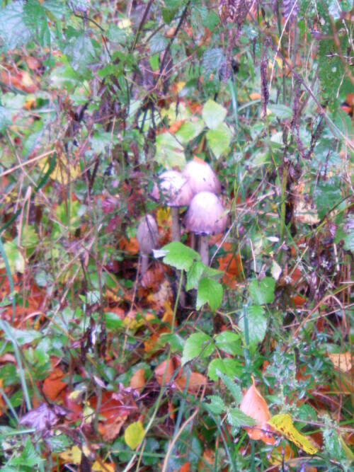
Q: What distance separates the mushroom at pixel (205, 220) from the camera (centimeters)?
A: about 86.6 cm
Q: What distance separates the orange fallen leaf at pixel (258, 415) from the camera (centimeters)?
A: about 67.2 cm
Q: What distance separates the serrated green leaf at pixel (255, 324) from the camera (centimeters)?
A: about 73.7 cm
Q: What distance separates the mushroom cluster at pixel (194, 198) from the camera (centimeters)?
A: about 87.7 cm
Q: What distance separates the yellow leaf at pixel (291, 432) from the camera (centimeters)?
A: about 65.2 cm
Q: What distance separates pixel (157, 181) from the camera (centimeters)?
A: about 85.9 cm
